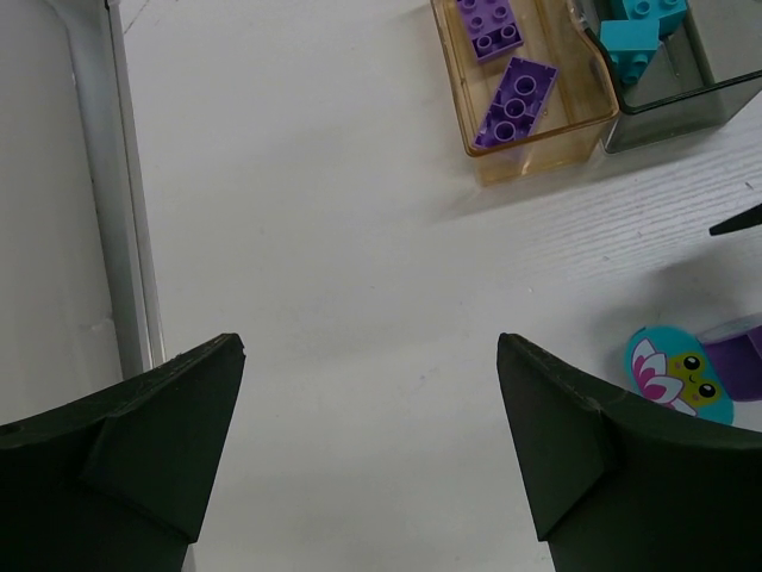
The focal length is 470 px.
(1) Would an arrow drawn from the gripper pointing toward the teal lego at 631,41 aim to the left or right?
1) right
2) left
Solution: 1)
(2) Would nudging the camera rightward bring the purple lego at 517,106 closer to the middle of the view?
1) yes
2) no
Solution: 1)
